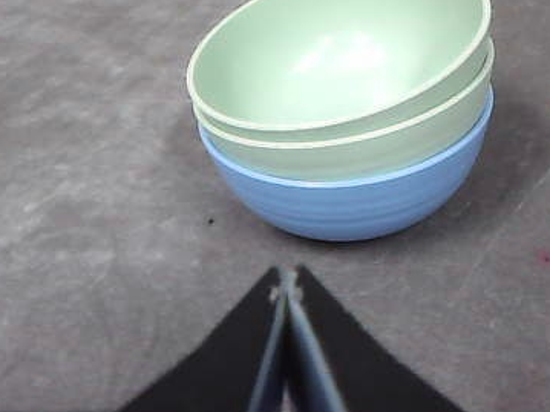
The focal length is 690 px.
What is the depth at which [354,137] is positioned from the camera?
257 mm

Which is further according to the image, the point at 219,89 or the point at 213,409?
the point at 219,89

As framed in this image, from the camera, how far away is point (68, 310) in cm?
31.7

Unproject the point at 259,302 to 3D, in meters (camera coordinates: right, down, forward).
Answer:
(-0.002, 0.015, 0.113)

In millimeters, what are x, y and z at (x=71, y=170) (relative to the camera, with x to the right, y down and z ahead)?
(-120, -21, 409)

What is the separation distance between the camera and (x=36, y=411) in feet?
0.907

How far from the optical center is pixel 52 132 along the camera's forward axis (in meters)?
0.450

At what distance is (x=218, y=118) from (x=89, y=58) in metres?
0.298

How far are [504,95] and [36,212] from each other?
10.76 inches

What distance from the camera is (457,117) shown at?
26.9 centimetres

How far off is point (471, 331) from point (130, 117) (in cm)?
26.8

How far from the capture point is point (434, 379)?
259 mm

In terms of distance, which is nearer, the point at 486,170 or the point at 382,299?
the point at 382,299

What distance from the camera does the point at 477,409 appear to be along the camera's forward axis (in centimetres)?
24.7

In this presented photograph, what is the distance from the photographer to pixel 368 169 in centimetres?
26.7

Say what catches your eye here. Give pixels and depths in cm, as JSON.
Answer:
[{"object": "top green bowl", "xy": [340, 49], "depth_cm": 36.8}, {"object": "blue bowl", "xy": [359, 195], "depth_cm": 27.4}]

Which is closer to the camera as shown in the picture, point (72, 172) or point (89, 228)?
point (89, 228)

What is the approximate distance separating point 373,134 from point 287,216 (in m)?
0.059
